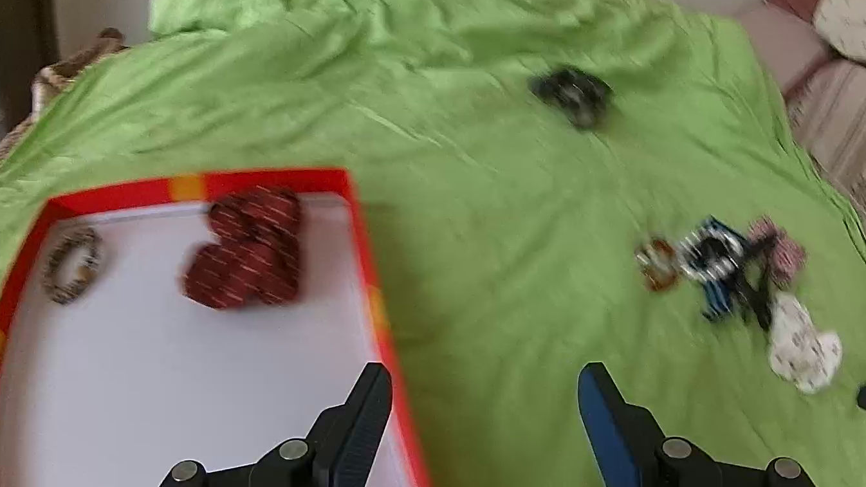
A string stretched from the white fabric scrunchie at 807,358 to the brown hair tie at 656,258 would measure 158 millimetres.
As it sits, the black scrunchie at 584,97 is 55 millimetres tall.
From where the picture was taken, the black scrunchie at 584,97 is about 431 millimetres away.
